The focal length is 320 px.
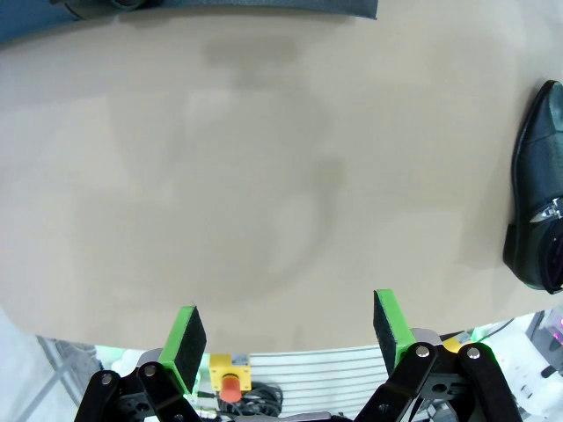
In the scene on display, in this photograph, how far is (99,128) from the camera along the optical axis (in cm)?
26.6

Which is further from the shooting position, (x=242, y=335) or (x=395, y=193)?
(x=242, y=335)

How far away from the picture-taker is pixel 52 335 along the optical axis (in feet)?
1.169

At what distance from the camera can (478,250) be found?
1.227 feet

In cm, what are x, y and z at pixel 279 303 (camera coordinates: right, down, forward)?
(-0.5, 10.3, 36.6)

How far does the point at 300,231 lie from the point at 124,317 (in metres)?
0.245

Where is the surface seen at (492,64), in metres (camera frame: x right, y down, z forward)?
(0.238, -0.173, 0.279)

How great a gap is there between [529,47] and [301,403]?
0.806 m

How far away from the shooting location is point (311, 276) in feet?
1.167

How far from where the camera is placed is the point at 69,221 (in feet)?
0.973

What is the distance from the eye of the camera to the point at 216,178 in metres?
0.300

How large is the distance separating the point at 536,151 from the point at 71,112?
1.693ft

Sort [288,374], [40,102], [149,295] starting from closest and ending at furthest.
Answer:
[40,102], [149,295], [288,374]

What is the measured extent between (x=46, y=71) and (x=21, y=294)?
29.7 centimetres

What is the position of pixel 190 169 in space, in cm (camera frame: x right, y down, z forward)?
(-8.8, -4.5, 29.3)

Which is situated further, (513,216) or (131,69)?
(513,216)

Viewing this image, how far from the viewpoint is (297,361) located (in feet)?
1.969

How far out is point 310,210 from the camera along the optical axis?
12.74 inches

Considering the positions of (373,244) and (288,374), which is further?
(288,374)

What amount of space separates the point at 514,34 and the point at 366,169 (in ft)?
0.861

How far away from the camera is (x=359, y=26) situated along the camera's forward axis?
256 mm

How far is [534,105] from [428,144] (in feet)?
0.545

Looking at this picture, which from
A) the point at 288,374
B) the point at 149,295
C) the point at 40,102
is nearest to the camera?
the point at 40,102
